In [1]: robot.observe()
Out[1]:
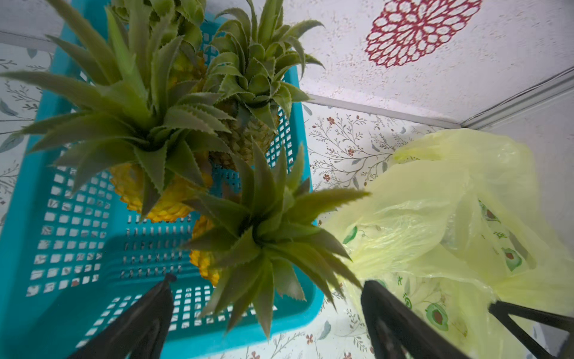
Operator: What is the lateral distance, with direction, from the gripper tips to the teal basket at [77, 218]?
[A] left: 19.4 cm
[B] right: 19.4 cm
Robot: [A]
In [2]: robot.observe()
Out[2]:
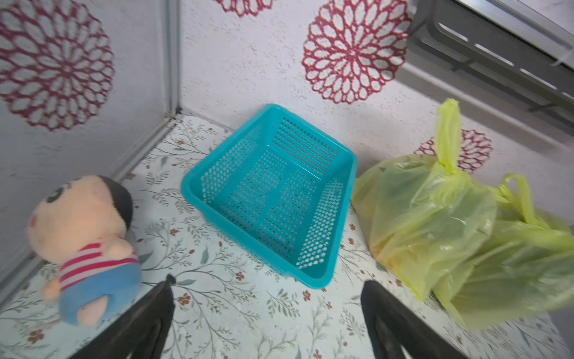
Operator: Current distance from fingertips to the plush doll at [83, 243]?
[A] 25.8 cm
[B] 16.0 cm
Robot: [A]
